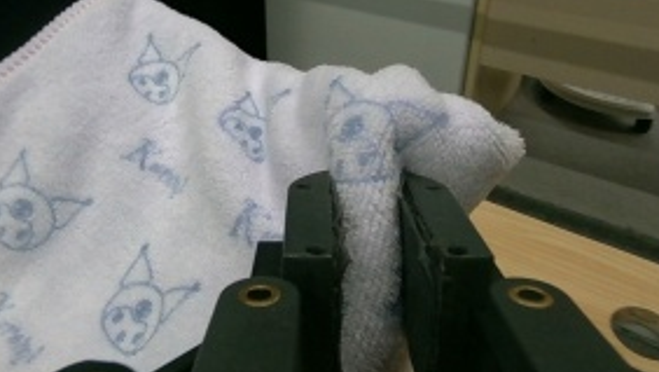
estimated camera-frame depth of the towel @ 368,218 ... 3.7 in.
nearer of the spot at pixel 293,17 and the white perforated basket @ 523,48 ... White perforated basket not found.
